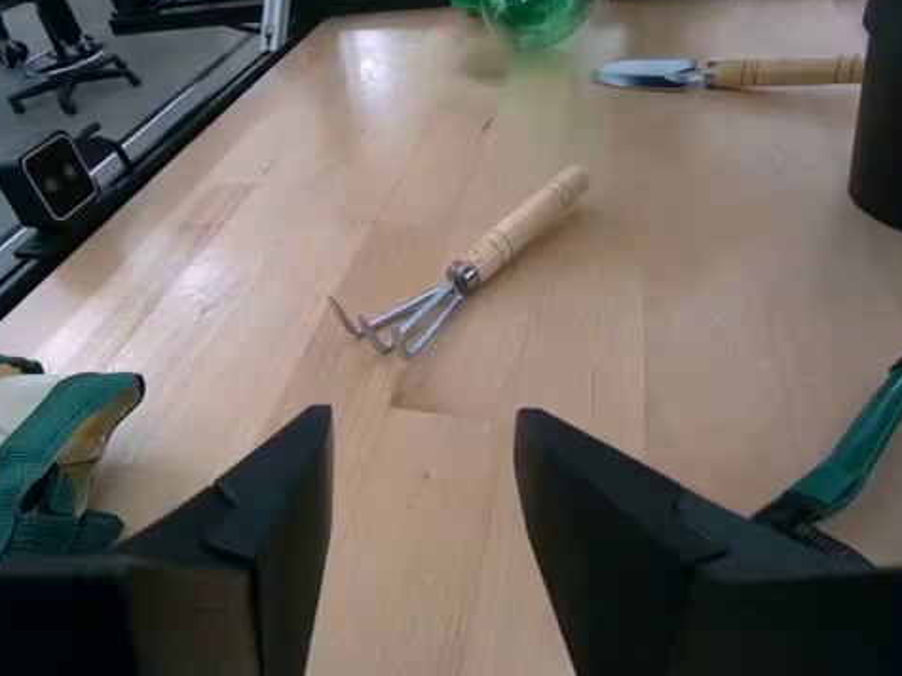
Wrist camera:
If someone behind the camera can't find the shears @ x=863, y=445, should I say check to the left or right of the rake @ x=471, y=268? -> right
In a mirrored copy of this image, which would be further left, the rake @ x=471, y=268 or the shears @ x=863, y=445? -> the shears
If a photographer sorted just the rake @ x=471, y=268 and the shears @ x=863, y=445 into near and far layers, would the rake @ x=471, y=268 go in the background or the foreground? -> the background
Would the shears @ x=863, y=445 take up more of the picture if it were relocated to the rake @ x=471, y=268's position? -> no
